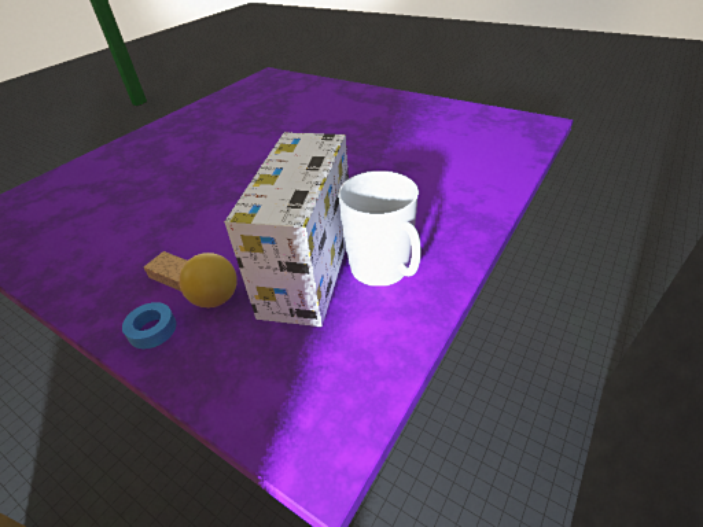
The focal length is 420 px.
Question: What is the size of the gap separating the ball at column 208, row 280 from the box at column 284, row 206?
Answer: about 0.031 m

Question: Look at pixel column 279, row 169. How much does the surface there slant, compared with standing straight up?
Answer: about 90°

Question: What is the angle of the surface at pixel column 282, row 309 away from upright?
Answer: about 0°

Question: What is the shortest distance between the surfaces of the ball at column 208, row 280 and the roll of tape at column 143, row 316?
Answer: about 0.022 m

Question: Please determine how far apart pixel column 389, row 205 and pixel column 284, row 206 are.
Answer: about 0.175 m

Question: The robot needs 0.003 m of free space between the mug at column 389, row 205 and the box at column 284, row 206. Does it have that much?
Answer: yes

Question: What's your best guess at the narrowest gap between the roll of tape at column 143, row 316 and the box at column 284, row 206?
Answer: about 0.098 m

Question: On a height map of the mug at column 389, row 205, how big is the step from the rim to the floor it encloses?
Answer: about 0.113 m

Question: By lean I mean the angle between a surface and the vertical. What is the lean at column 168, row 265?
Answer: about 90°

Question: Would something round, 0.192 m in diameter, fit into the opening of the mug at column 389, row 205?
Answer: no

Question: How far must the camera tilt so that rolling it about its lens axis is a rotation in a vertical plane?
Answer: about 43°

